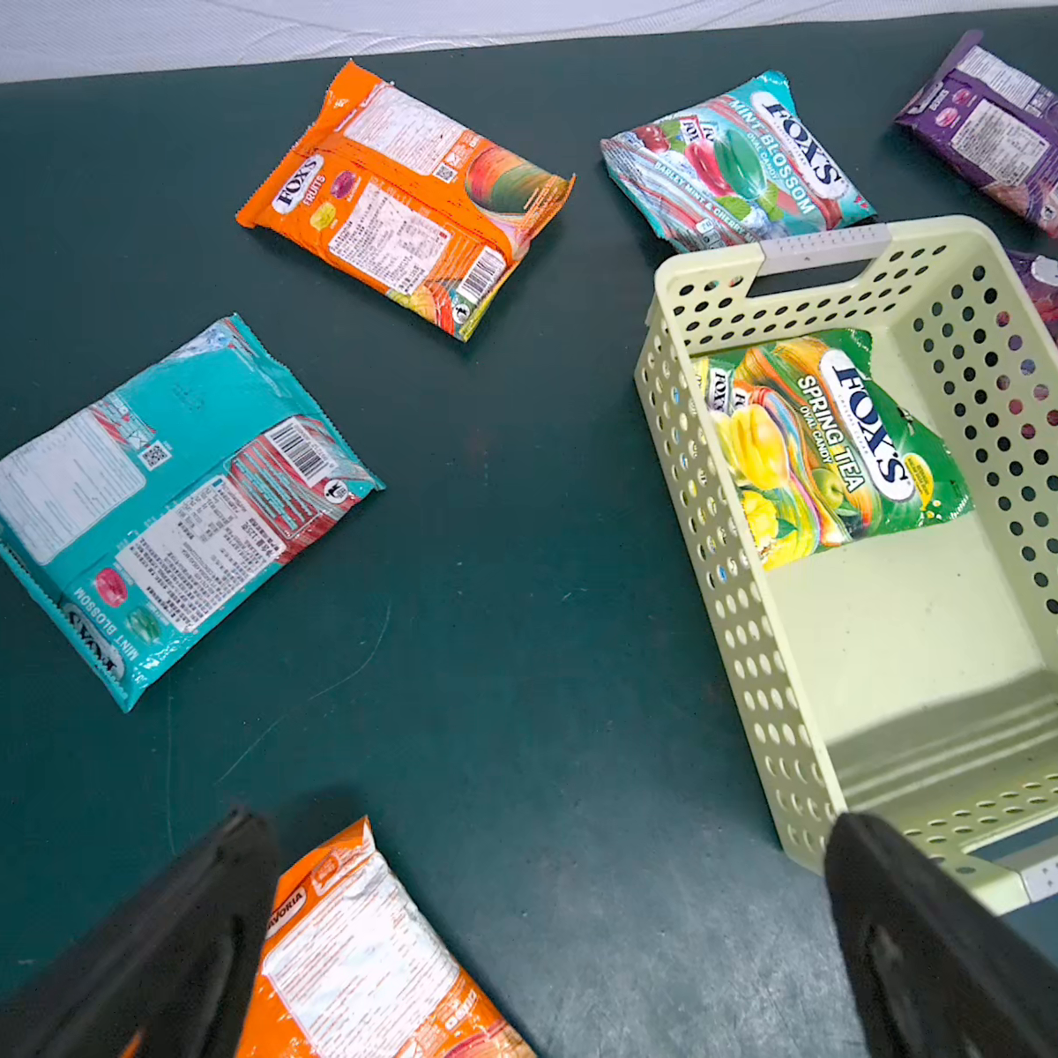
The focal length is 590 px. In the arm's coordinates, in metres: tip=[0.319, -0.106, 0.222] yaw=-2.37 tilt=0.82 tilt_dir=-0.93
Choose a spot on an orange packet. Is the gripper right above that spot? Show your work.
Orange packet: pixel (354, 952)
Spot straight below the gripper: (496, 776)
Gap right in the picture ≈ -0.056 m
Gap up in the picture ≈ -0.061 m
Picture right, in the arm's axes = (cos(yaw), sin(yaw)) = (cos(-2.37), sin(-2.37)) = (-0.717, -0.697)
Picture up, in the arm's axes = (-sin(yaw), cos(yaw)) = (0.697, -0.717)
Move = gap right × picture right + gap up × picture up = -0.056 × (-0.717, -0.697) + (-0.061) × (0.697, -0.717) = (-0.002, 0.083) m
Goal = tip + move = (0.319, -0.106) + (-0.002, 0.083) = (0.317, -0.023) m
Distance to move = √((-0.002)² + 0.083²) = 0.083 m
Lined up (within 0.02 m)? 0.083 ≥ 0.02, so no
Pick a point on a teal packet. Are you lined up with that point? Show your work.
Teal packet: pixel (156, 506)
Spot straight below the gripper: (496, 776)
Gap right in the picture ≈ -0.168 m
Gap up in the picture ≈ 0.116 m
Picture right, in the arm's axes = (cos(yaw), sin(yaw)) = (cos(-2.37), sin(-2.37)) = (-0.717, -0.697)
Picture up, in the arm's axes = (-sin(yaw), cos(yaw)) = (0.697, -0.717)
Move = gap right × picture right + gap up × picture up = -0.168 × (-0.717, -0.697) + 0.116 × (0.697, -0.717) = (0.201, 0.034) m
Goal = tip + move = (0.319, -0.106) + (0.201, 0.034) = (0.520, -0.072) m
Distance to move = √(0.201² + 0.034²) = 0.204 m
Lined up (within 0.02 m)? 0.204 ≥ 0.02, so no
